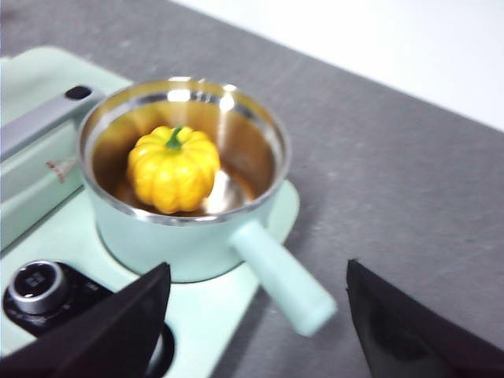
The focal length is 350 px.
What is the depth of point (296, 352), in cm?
31.9
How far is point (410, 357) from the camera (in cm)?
8.0
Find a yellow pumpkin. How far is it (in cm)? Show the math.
Pixel: (172, 168)
Edge pixels: (127, 170), (219, 170)
Size in pixels = 219 - 127 = 92 px
True size ≈ 8.0 cm
Depth = focal length * true size / size in pixels = 350 * 8.0 / 92 = 30.4 cm
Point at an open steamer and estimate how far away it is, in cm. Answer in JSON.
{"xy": [180, 236], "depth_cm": 23.5}
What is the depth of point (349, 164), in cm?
50.0
